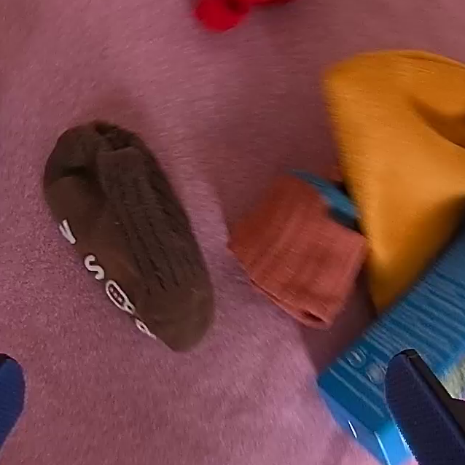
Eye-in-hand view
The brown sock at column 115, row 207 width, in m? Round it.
Approx. 0.04 m.

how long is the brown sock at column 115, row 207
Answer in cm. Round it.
Approx. 10 cm.

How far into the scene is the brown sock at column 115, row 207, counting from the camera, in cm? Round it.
Approx. 16 cm.

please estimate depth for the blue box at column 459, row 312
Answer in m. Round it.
Approx. 0.17 m.

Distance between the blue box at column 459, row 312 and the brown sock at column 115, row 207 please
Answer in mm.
Approx. 153 mm.

